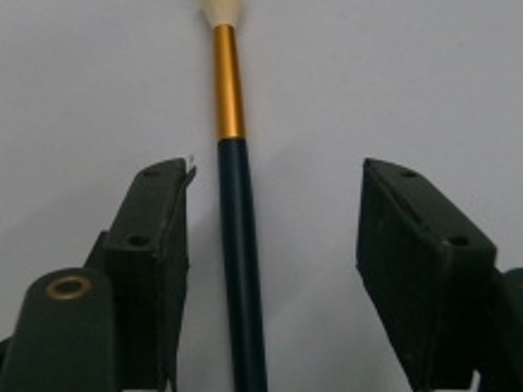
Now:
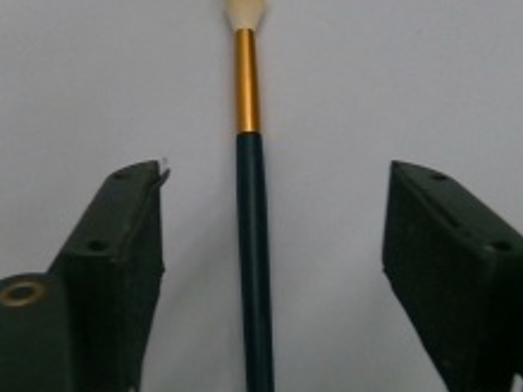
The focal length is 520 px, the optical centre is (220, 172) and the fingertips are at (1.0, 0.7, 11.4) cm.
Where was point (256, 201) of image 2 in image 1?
[242, 206]
